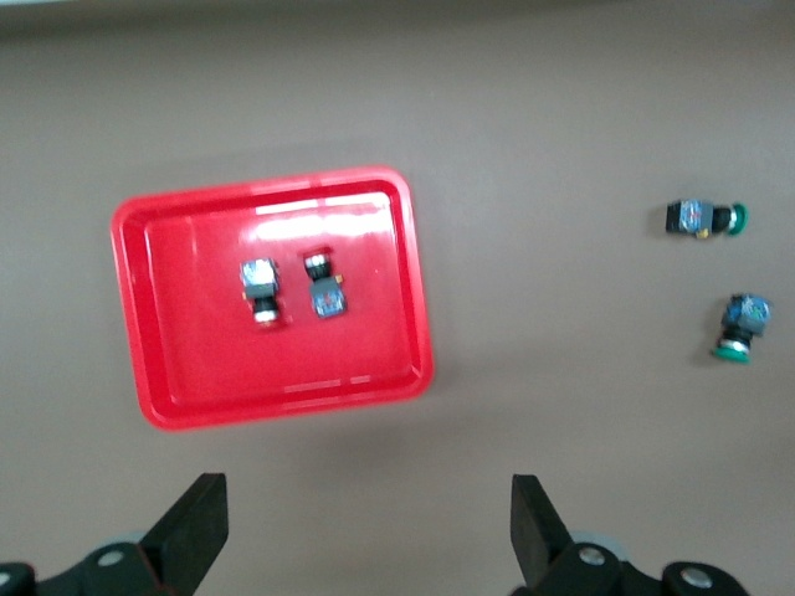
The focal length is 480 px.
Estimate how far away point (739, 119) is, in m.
0.567
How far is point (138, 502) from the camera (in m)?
0.569
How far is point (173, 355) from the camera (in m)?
0.559
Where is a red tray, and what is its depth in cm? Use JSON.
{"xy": [410, 286], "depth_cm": 53.9}
